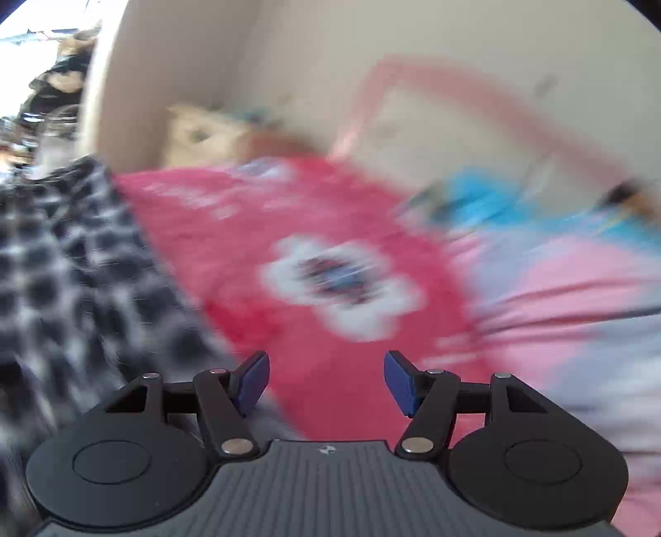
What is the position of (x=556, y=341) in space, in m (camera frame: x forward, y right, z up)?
(0.259, 0.238, -0.058)

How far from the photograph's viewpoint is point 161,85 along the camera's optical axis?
1055 mm

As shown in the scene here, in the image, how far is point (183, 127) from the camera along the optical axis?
3.463 feet

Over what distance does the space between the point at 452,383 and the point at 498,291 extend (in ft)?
1.162

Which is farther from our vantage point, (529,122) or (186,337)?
(529,122)

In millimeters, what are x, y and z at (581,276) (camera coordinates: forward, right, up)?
(251, 269, 11)

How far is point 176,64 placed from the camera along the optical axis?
1.038m

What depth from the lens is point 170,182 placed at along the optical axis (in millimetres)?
495

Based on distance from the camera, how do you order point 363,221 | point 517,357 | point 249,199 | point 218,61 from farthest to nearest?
point 218,61, point 363,221, point 249,199, point 517,357

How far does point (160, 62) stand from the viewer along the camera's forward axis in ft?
3.167

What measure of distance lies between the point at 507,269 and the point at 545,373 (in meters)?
0.164

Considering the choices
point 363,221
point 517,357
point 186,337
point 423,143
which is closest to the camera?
point 186,337

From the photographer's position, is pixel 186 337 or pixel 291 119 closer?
pixel 186 337

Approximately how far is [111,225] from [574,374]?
550mm

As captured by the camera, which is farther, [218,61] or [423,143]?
[218,61]

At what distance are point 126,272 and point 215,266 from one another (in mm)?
113

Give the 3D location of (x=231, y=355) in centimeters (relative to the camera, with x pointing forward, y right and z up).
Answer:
(25.1, -8.6, -6.0)

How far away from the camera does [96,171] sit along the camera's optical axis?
37.9cm

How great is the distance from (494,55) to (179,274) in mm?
1189

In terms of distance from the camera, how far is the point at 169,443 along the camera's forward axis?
0.054 m

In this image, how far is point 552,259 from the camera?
0.302m

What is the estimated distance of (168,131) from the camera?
3.644ft

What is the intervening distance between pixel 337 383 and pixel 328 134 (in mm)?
1181
